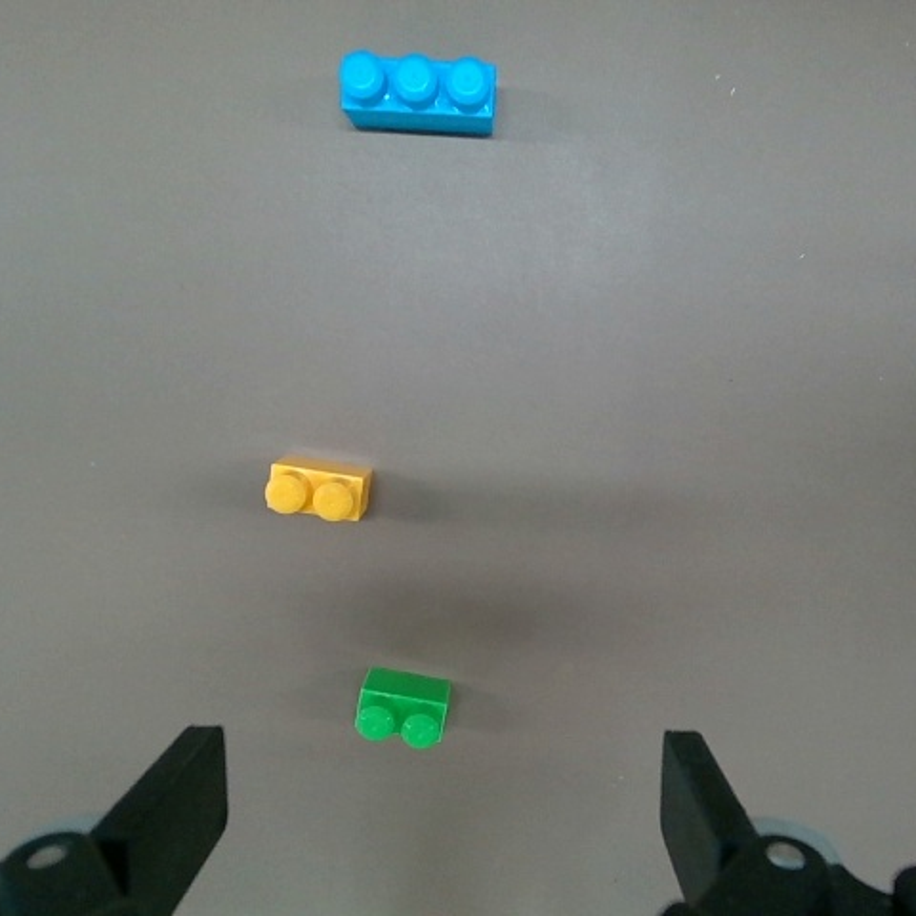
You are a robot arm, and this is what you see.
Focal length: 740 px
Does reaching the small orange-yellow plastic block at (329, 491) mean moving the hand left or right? Left.
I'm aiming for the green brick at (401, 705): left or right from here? Left.
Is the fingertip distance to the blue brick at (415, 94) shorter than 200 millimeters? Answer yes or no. No.
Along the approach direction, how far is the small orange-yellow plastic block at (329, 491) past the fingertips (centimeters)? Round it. 32 centimeters.
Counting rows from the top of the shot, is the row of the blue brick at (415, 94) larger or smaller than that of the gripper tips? Smaller.
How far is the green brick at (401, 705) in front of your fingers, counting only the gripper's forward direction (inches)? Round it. 14 inches.
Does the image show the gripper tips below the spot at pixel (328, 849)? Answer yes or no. No.
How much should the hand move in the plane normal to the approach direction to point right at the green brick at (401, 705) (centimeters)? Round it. 6 centimeters left; 14 centimeters down.
